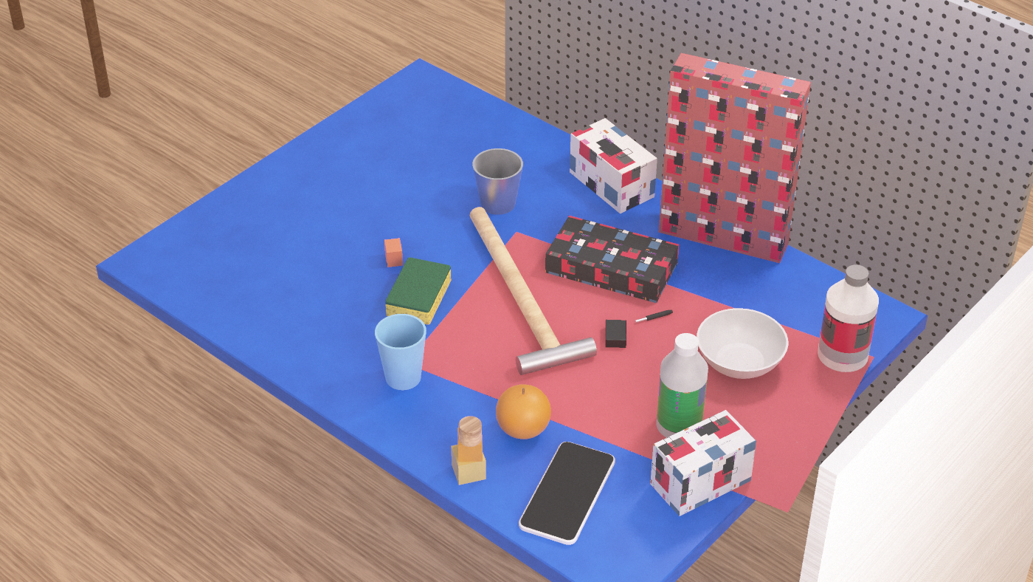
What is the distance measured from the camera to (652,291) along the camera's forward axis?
8.224ft

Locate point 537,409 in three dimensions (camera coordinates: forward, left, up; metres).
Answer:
(2.283, -0.027, -0.154)

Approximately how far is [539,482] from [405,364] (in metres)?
0.250

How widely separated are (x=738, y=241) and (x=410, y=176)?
0.525 m

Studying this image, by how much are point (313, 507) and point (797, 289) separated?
105.3 cm

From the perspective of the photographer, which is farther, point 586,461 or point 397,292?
point 397,292

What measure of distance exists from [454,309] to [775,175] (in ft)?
1.622

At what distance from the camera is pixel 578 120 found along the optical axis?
3157 mm

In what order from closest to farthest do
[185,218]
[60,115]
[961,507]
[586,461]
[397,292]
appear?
[961,507], [586,461], [397,292], [185,218], [60,115]

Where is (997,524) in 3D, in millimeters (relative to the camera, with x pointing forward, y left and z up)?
(2342, -642, -311)

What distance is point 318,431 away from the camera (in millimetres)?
3283

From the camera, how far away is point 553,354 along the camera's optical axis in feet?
7.893

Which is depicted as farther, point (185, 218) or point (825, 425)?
point (185, 218)

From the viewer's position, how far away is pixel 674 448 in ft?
7.235

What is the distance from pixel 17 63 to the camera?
4168 mm

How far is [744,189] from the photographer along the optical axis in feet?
8.272

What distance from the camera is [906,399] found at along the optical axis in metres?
1.769
